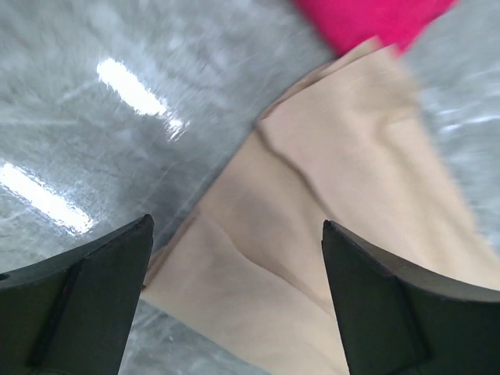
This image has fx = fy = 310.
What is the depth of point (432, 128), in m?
0.27
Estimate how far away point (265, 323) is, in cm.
24.5
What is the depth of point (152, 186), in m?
0.20
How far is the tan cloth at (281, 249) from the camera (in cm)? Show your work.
True span ≈ 26.2 cm
Edges: (167, 313), (439, 162)
Span in pixels = √((439 - 167)² + (313 - 162)²) = 311 px
Depth = focal length · true span / span in pixels = 310 · 26.2 / 311 = 26.1 cm
